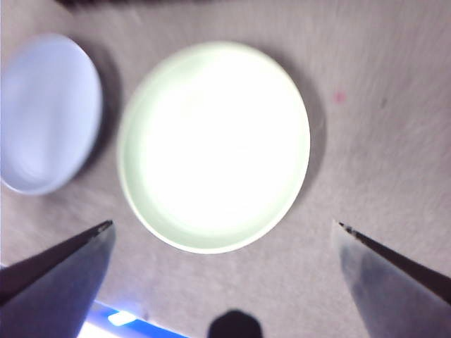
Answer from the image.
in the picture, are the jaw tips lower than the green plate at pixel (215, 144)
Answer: Yes
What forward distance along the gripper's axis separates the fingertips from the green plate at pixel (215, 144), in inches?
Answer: 8 in
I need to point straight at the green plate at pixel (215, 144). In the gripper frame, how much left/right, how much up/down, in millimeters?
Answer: Left by 16 mm, down by 23 mm
